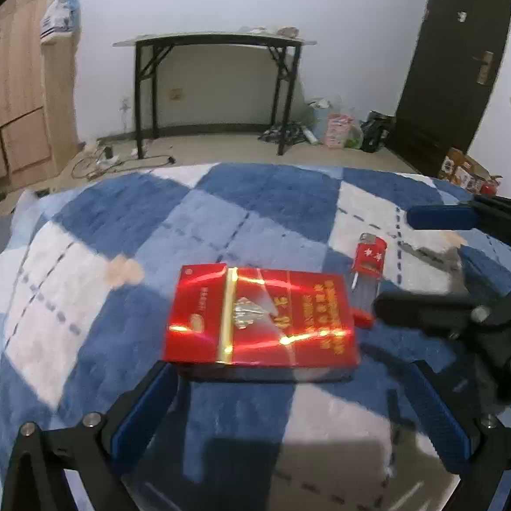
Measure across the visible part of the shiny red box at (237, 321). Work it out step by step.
Actual size ≈ 8.7 cm
Edge pixels: (168, 320), (352, 325)
Size in the image = √((352 - 168)² + (325 - 320)²) = 184 px
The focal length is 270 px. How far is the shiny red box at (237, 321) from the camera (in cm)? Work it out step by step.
Distance = focal length · actual size / size in the image = 270 · 8.7 / 184 = 12.8 cm
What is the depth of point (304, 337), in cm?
12.0
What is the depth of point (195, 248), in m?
0.173
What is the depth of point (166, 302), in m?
0.145
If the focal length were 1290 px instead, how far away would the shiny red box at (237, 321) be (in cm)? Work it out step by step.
Distance = focal length · actual size / size in the image = 1290 · 8.7 / 184 = 61.0 cm
